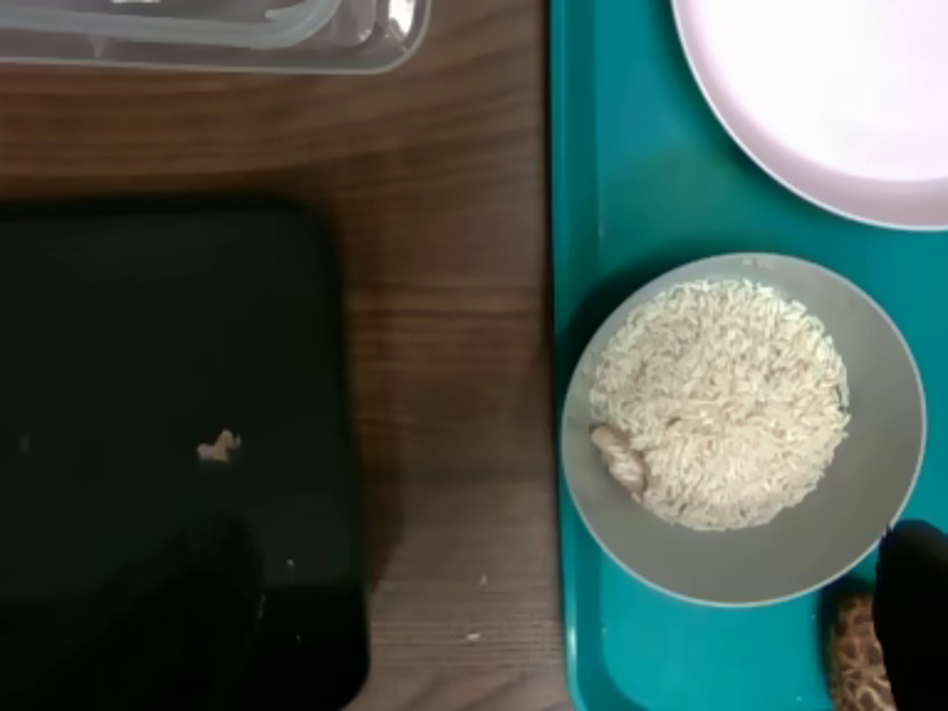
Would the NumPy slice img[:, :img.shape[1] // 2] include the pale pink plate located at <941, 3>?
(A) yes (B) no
B

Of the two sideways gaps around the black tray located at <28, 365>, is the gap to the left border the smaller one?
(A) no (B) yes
B

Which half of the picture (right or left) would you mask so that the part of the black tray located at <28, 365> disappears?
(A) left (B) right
A

